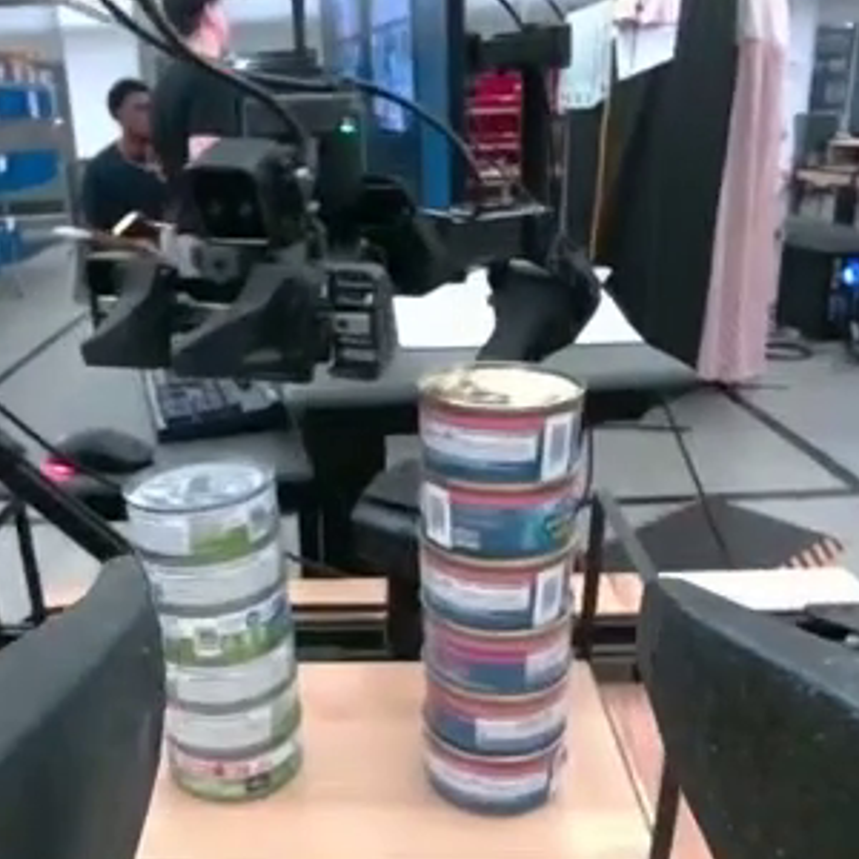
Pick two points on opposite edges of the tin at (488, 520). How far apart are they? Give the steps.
Physical size ≈ 7.7 cm
Opposite edges: (421, 519), (573, 522)
Size in the image = √((573 − 421)² + (522 − 519)²) = 152 px
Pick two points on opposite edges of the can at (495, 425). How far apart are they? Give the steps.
Physical size ≈ 7.8 cm
Opposite edges: (419, 425), (579, 425)
Size in the image = 579 − 419 = 160 px
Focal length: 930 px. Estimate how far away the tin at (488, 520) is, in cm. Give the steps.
Distance from the camera = focal length × physical size ÷ size in the image = 930 × 7.7 ÷ 152 = 47.1 cm
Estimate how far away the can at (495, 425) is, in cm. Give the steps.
Distance from the camera = focal length × physical size ÷ size in the image = 930 × 7.8 ÷ 160 = 45.3 cm
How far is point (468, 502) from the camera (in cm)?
46.1
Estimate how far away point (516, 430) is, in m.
0.445
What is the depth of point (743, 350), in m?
4.427
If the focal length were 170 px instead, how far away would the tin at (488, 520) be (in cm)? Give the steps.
Distance from the camera = focal length × physical size ÷ size in the image = 170 × 7.7 ÷ 152 = 8.6 cm
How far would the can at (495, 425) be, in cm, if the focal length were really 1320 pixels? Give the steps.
Distance from the camera = focal length × physical size ÷ size in the image = 1320 × 7.8 ÷ 160 = 64.3 cm
